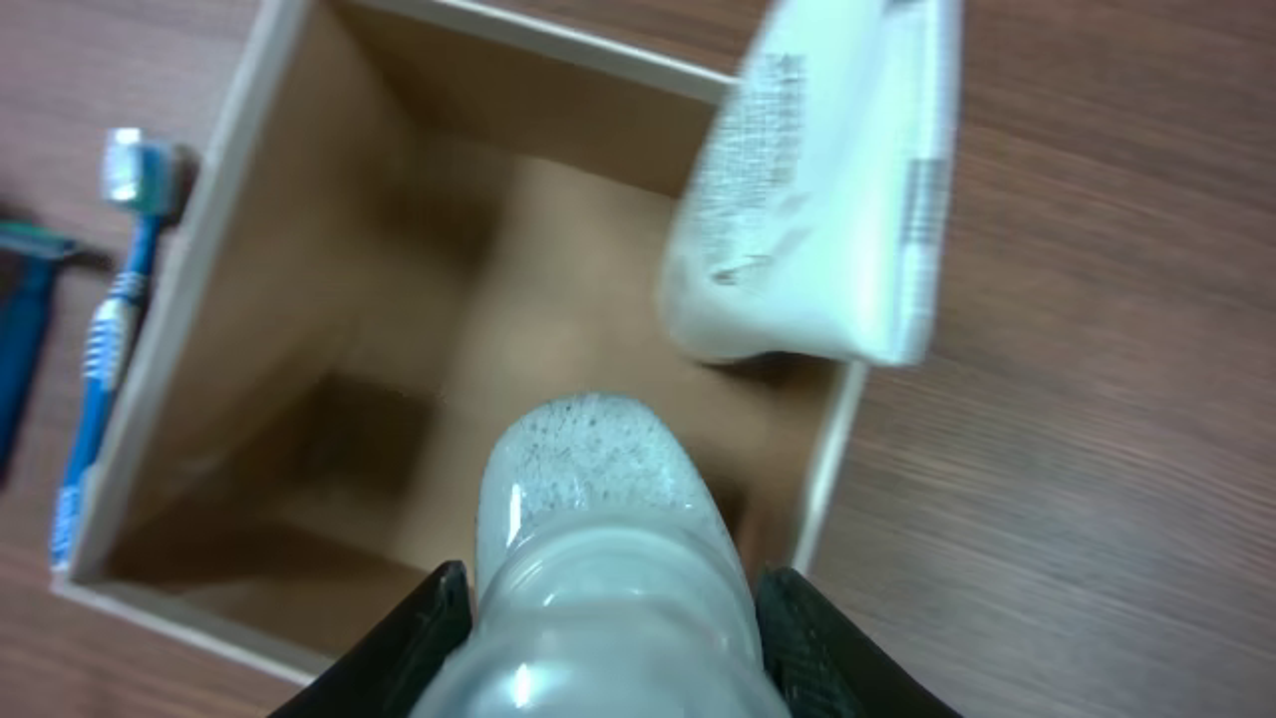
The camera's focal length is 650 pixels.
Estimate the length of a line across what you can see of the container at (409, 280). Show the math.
True span: about 19.1 cm
Opposite edges: (173, 261), (830, 490)
Apparent span = sqrt((830 - 173)^2 + (490 - 261)^2) = 696 px
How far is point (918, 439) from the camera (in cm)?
26.6
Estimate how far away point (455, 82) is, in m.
0.225
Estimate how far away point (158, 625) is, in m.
0.167
